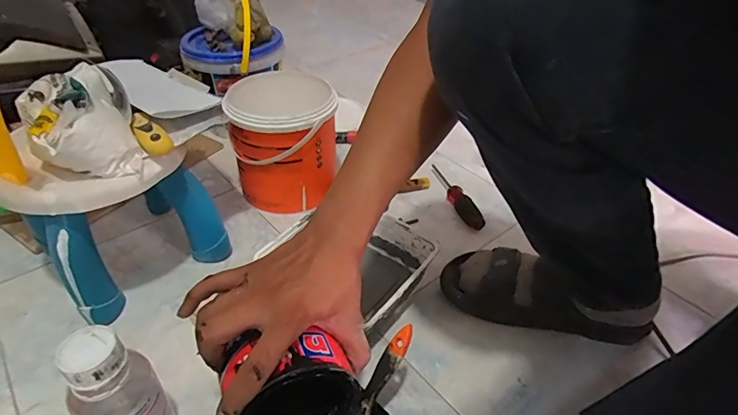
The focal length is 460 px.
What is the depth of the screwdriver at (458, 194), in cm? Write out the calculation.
Opposite edges: (433, 164), (480, 230)
Physical span parallel to the image plane ~ 14.7 cm
Span in the image = sqrt((480 - 433)**2 + (230 - 164)**2) = 81 px
Depth = focal length * physical span / span in the image = 460 * 14.7 / 81 = 83.5 cm
